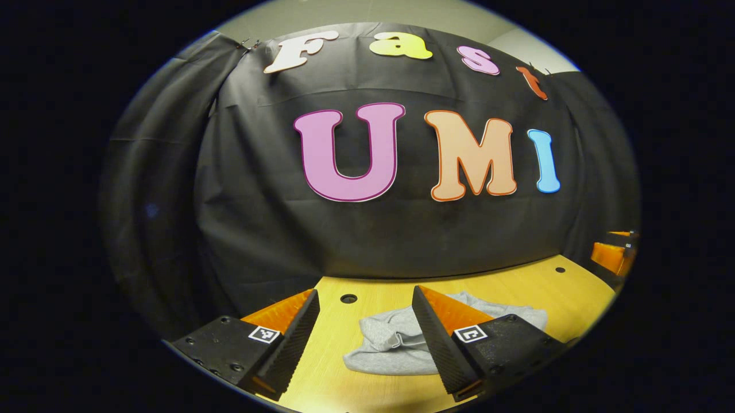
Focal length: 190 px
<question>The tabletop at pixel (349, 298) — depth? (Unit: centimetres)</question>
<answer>50.7 centimetres.</answer>
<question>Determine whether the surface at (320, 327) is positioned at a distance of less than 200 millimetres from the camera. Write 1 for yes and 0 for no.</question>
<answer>0</answer>
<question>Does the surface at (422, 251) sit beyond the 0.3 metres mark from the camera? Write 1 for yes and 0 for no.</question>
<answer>1</answer>
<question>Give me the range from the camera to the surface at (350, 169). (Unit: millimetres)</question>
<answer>448 millimetres.</answer>
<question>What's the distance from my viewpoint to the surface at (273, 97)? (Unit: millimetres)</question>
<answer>391 millimetres.</answer>
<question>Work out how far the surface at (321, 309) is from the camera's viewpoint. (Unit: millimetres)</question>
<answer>450 millimetres.</answer>
